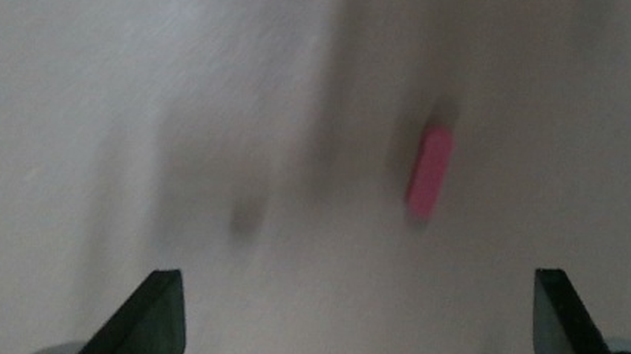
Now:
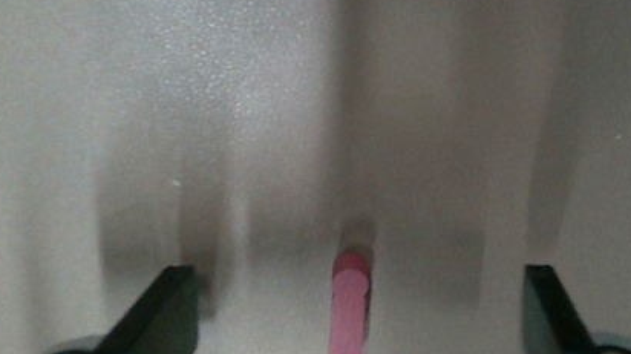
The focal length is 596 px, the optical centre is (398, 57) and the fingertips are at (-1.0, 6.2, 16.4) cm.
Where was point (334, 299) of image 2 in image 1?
[419, 160]
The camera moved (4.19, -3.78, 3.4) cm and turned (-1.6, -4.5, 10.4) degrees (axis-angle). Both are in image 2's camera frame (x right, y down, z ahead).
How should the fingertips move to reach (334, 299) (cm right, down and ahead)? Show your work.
Match in image 1: (419, 160)
Lens distortion: small
Corrected for the turn = (419, 160) rotated by (1.6, 4.5, -10.4) degrees = (482, 134)
Disparity in y = 134 - 299 = -165 px
Pixels from centre = 134 - 57 = 77 px
Depth = (focal length × move down - pixels from centre × move ahead) / disparity = (596 × (-3.78) - 77 × 3.4) / (-165) = (-2252.88 - 261.8) / (-165) = -2514.68 / (-165) = 15.2 cm
Right of the camera = (x - centre x) × depth / focal length = (334 - 398) × 15.2 / 596 = -1.6 cm
Down from the camera = (y - centre y) × depth / focal length = (299 - 57) × 15.2 / 596 = 6.2 cm
From the fingertips = (right, down, depth) - fingertips = (-1.6, 6.2, 15.2) - (-1.0, 6.2, 16.4) = (-0.6, 0.0, -1.2) cm
Between the fingers? yes
